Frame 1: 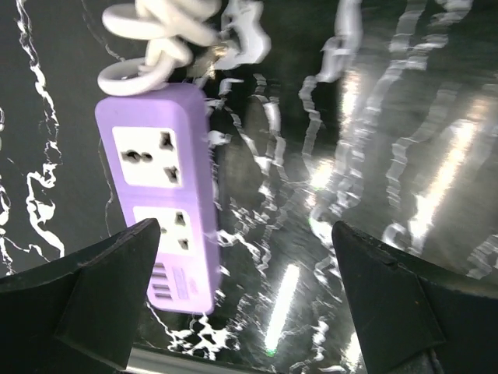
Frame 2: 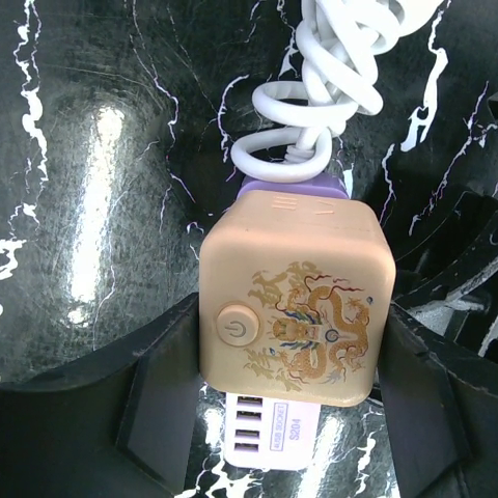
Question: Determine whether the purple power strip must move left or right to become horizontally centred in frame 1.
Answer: right

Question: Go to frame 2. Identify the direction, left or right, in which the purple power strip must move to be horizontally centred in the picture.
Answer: left

